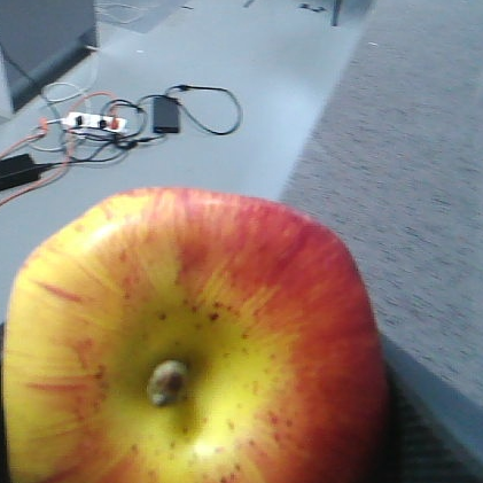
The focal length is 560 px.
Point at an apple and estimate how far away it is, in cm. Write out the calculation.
Location: (192, 355)
Edge pixels: (4, 348), (380, 348)
Apparent size = 380 - 4 = 376 px
Actual size ≈ 6.1 cm
Depth = focal length × actual size / apparent size = 560 × 6.1 / 376 = 9.1 cm
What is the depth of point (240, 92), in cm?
226.4
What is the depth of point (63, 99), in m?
2.154
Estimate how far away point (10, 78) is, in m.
1.978
